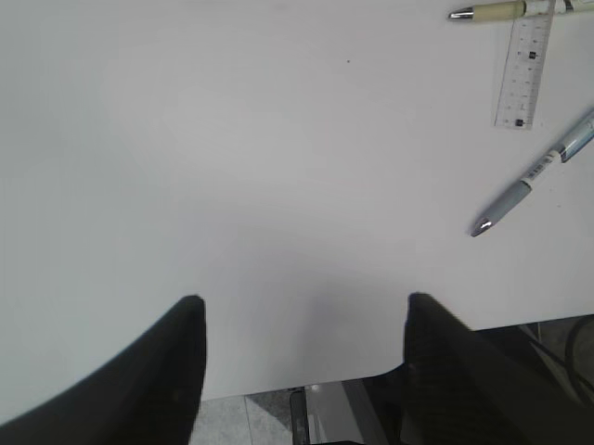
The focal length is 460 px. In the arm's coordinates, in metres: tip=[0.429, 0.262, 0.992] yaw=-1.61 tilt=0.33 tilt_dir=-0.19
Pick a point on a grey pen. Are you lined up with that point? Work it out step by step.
Grey pen: pixel (574, 141)
Where the gripper would land: (286, 237)
Offset right in the picture ≈ 0.218 m
Offset up in the picture ≈ 0.076 m
Picture right, in the arm's axes = (cos(yaw), sin(yaw)) = (cos(-1.61), sin(-1.61)) = (-0.039, -0.999)
Picture up, in the arm's axes = (-sin(yaw), cos(yaw)) = (0.999, -0.039)
Move = offset right · picture right + offset up · picture up = 0.218 · (-0.039, -0.999) + 0.076 · (0.999, -0.039) = (0.067, -0.221) m
Goal = tip + move = (0.429, 0.262) + (0.067, -0.221) = (0.496, 0.041) m
Distance to move = √(0.067² + (-0.221)²) = 0.231 m
Lined up (within 0.02 m)? 0.231 ≥ 0.02, so no
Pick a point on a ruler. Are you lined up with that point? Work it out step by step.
Ruler: pixel (531, 31)
Where the gripper would land: (286, 237)
Offset right in the picture ≈ 0.186 m
Offset up in the picture ≈ 0.158 m
Picture right, in the arm's axes = (cos(yaw), sin(yaw)) = (cos(-1.61), sin(-1.61)) = (-0.039, -0.999)
Picture up, in the arm's axes = (-sin(yaw), cos(yaw)) = (0.999, -0.039)
Move = offset right · picture right + offset up · picture up = 0.186 · (-0.039, -0.999) + 0.158 · (0.999, -0.039) = (0.151, -0.192) m
Goal = tip + move = (0.429, 0.262) + (0.151, -0.192) = (0.580, 0.070) m
Distance to move = √(0.151² + (-0.192)²) = 0.244 m
Lined up (within 0.02 m)? 0.244 ≥ 0.02, so no
